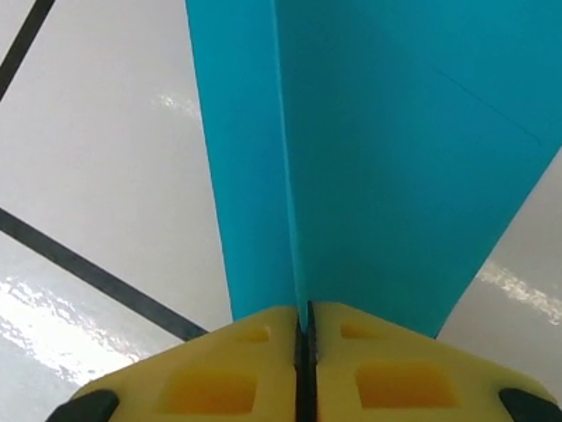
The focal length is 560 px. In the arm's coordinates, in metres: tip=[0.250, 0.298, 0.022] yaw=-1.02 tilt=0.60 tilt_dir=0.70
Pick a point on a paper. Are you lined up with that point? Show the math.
Paper: at (408, 40)
Where the gripper would land if lowered vertically: (313, 319)
Offset right in the picture ≈ 0.020 m
Offset up in the picture ≈ 0.052 m
Picture right, in the arm's axes = (cos(yaw), sin(yaw)) = (cos(-1.02), sin(-1.02)) = (0.523, -0.852)
Picture up, in the arm's axes = (-sin(yaw), cos(yaw)) = (0.852, 0.523)
Move = offset right × picture right + offset up × picture up = 0.020 × (0.523, -0.852) + 0.052 × (0.852, 0.523) = (0.055, 0.010) m
Target = tip + move = (0.250, 0.298) + (0.055, 0.010) = (0.305, 0.308) m
Length of the move = √(0.055² + 0.010²) = 0.056 m
Lined up (within 0.02 m)? 0.056 ≥ 0.02, so no
